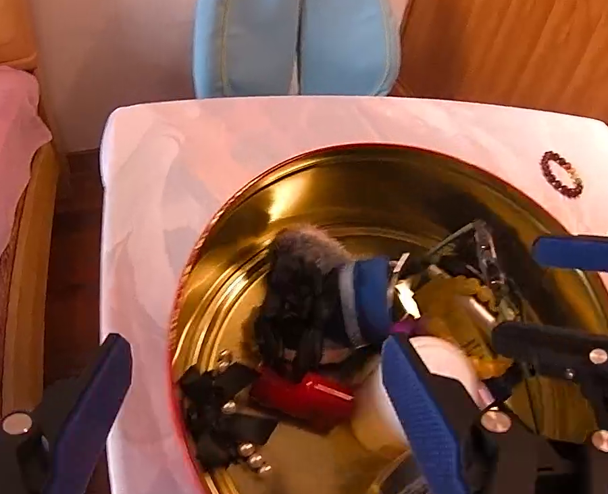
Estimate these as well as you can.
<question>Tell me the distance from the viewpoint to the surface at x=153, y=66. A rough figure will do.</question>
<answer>I'd estimate 1.05 m.</answer>
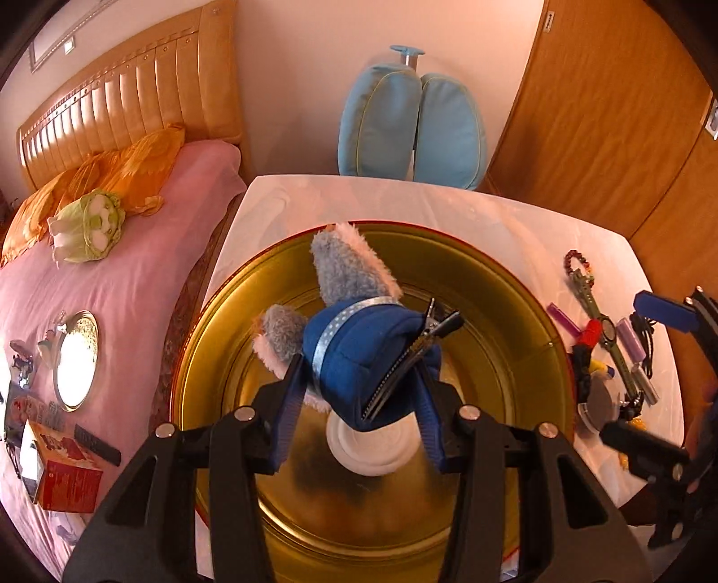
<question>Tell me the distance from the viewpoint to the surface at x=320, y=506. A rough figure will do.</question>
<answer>I'd estimate 0.16 m.</answer>
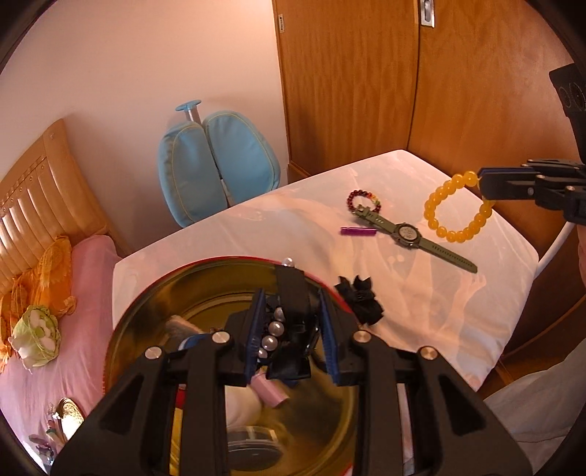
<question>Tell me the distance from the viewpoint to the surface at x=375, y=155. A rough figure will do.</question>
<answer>I'd estimate 0.69 m.</answer>
